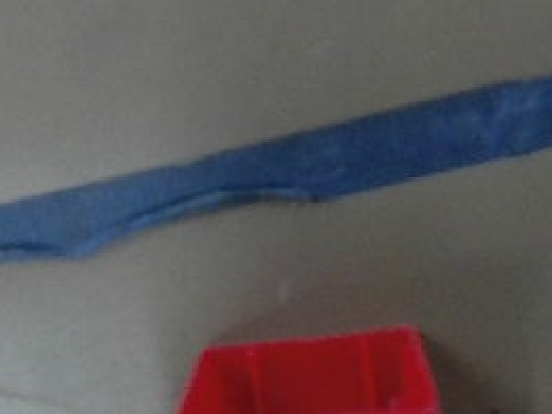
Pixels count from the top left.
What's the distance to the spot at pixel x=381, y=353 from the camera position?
13.7 cm
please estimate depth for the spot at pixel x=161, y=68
14.3 cm
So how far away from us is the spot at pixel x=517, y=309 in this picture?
14.4 cm
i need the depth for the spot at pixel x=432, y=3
13.9 cm
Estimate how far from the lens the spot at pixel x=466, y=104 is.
14.1 cm
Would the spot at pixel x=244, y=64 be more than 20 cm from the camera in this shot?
Nope
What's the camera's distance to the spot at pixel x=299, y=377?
13.7 cm
